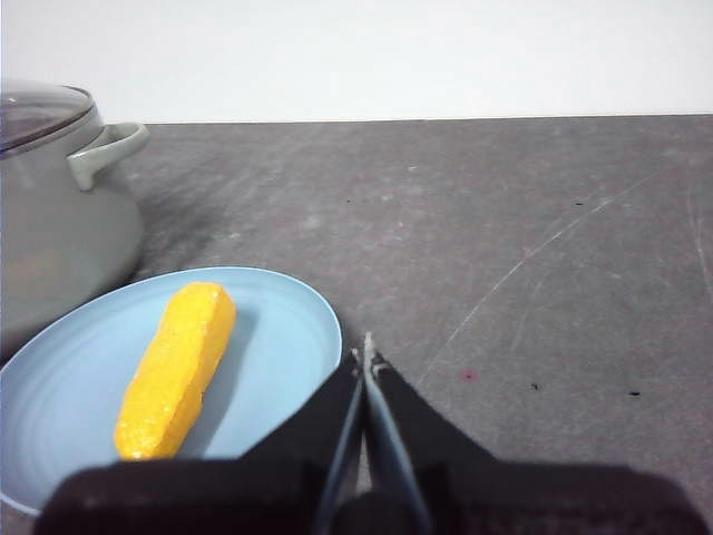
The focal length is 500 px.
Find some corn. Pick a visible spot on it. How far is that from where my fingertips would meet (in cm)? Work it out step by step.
Where the fingertips would meet: pixel (365, 362), depth ≈ 13.4 cm
Corn: pixel (186, 348), depth ≈ 28.1 cm
Forward = object depth - fingertip depth = 28.1 - 13.4 = 14.7 cm
Right of the fingertips ≈ -10.0 cm
Down from the fingertips ≈ 2.0 cm
Distance = sqrt(forward^2 + right^2 + down^2) = sqrt(14.7^2 + (-10.0)^2 + 2.0^2) = 17.9 cm
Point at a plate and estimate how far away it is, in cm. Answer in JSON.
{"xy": [62, 385], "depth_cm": 30.7}
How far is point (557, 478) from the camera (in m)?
0.06
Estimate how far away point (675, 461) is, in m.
0.24
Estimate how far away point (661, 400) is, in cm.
27.3
